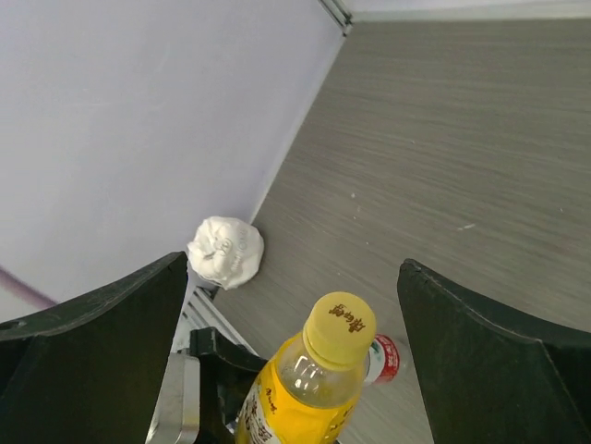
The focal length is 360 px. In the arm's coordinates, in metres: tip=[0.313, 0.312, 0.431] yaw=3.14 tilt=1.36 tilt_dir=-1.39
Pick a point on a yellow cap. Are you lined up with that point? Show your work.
Yellow cap: pixel (339, 327)
Spot straight below the gripper: (505, 343)
Error right in the image: about 0.004 m
Error up in the image: about -0.022 m (measured in the arm's xy plane; from this camera angle, the point appears above the landing spot)
Image right, in the arm's axes = (cos(yaw), sin(yaw)) = (cos(3.14), sin(3.14)) = (-1.000, 0.002)
Image up, in the arm's axes = (-sin(yaw), cos(yaw)) = (-0.002, -1.000)
Move = error right * image right + error up * image up = 0.004 * (-1.000, 0.002) + (-0.022) * (-0.002, -1.000) = (-0.004, 0.022) m
Goal = tip + move = (0.313, 0.312) + (-0.004, 0.022) = (0.309, 0.334) m
Length of the move = sqrt((-0.004)^2 + 0.022^2) = 0.022 m
Lined up (within 0.02 m)? 0.022 >= 0.02, so no
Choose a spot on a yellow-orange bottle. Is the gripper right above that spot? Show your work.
Yellow-orange bottle: pixel (302, 398)
Spot straight below the gripper: (505, 343)
Error right in the image: about -0.029 m
Error up in the image: about -0.051 m
Image right, in the arm's axes = (cos(yaw), sin(yaw)) = (cos(3.14), sin(3.14)) = (-1.000, 0.002)
Image up, in the arm's axes = (-sin(yaw), cos(yaw)) = (-0.002, -1.000)
Move = error right * image right + error up * image up = -0.029 * (-1.000, 0.002) + (-0.051) * (-0.002, -1.000) = (0.029, 0.051) m
Goal = tip + move = (0.313, 0.312) + (0.029, 0.051) = (0.342, 0.363) m
Length of the move = sqrt(0.029^2 + 0.051^2) = 0.059 m
Lined up (within 0.02 m)? 0.059 >= 0.02, so no
